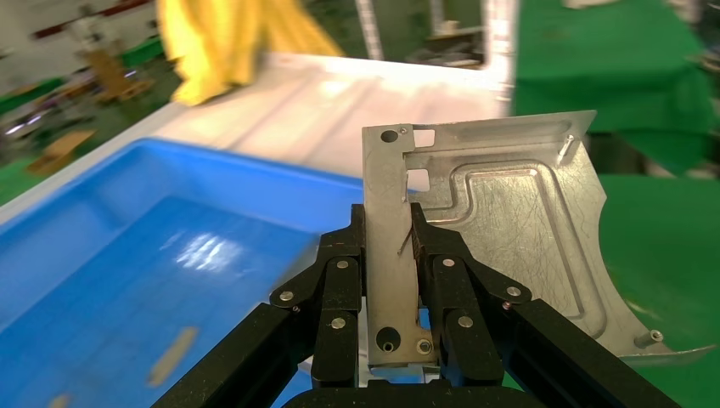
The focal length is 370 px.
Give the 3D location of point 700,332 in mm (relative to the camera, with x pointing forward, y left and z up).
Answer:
(458, -424, -155)

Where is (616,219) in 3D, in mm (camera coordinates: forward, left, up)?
(623, -435, -19)

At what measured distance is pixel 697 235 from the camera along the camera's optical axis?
0.564 metres

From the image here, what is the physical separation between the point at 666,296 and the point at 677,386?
0.428 ft

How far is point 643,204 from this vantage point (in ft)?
2.089

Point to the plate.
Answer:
(518, 230)

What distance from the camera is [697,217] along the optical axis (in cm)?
59.1

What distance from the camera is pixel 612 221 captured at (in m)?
0.621

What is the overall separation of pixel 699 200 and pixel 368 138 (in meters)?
0.714

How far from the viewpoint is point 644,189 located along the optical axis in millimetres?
662

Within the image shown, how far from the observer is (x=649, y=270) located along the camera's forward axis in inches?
21.15

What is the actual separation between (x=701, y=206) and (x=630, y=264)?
0.188 meters

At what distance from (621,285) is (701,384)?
0.144 meters

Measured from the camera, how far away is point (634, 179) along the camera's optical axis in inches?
27.12

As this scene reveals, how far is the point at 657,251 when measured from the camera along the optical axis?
55.9 centimetres
